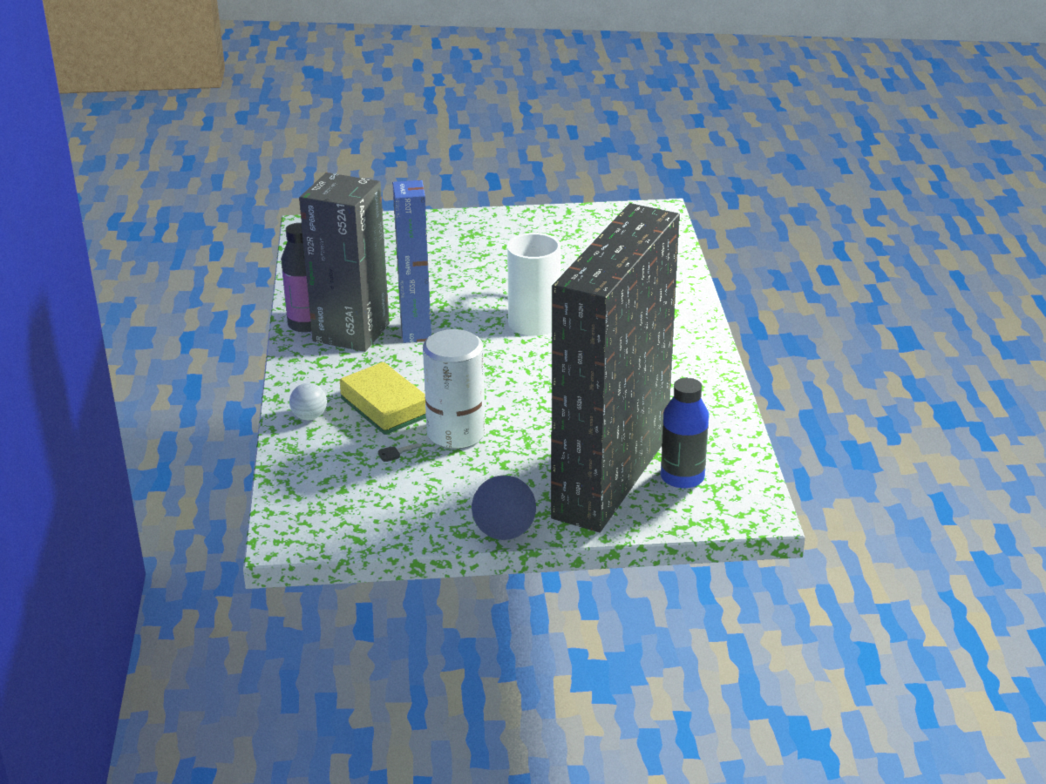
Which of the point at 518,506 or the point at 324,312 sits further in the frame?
the point at 324,312

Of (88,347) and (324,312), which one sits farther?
(88,347)

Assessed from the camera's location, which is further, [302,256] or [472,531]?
[302,256]

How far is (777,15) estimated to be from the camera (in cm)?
459.2

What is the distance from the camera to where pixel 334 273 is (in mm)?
1900

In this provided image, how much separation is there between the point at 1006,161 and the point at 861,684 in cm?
194.5

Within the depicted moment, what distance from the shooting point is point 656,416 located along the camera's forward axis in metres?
1.732

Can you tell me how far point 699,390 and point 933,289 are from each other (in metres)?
1.863

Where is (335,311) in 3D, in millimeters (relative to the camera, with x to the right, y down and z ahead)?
(-229, -98, 1931)

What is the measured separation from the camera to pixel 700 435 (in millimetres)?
1678

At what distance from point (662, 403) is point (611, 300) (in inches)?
10.30

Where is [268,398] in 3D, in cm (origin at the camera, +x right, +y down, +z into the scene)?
(-29.9, 0.8, 186.4)

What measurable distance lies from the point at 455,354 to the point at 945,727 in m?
1.054

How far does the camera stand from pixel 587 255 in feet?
5.115

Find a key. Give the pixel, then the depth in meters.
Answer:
[396, 452], 1.764 meters

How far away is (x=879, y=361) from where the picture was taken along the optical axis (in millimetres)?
3140

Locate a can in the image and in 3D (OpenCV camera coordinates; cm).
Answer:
(454, 388), at (-7.5, -0.3, 172.6)

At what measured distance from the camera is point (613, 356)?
1.550 metres

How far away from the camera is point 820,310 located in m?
3.306
